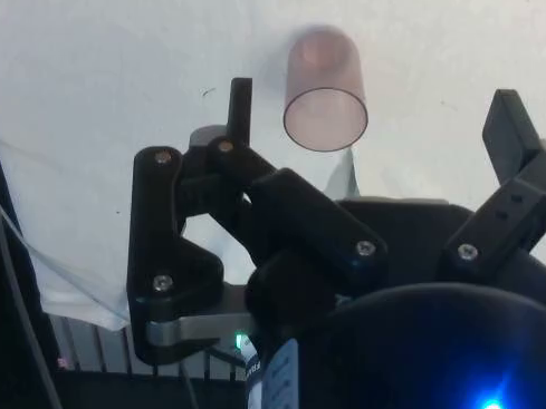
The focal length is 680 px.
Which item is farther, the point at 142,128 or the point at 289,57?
the point at 142,128

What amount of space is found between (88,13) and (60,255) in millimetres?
353

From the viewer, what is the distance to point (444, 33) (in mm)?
587

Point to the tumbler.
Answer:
(324,89)

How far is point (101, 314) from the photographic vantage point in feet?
3.008

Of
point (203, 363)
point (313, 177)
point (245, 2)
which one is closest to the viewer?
point (245, 2)

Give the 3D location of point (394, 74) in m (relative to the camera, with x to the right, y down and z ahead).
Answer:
(0.111, -0.119, 0.620)

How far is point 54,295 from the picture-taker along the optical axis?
89.5cm

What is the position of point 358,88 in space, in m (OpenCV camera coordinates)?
(0.069, -0.093, 0.542)

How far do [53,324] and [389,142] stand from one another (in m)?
0.551

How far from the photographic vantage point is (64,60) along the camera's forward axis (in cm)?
62.9

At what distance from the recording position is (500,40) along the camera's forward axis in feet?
1.935

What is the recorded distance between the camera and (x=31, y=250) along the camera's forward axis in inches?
32.69

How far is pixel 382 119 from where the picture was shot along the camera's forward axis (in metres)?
0.659

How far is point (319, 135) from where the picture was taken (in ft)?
1.815

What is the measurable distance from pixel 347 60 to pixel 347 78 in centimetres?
4.3

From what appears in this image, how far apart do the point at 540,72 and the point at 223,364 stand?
2.037 feet

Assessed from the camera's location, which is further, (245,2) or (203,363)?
(203,363)
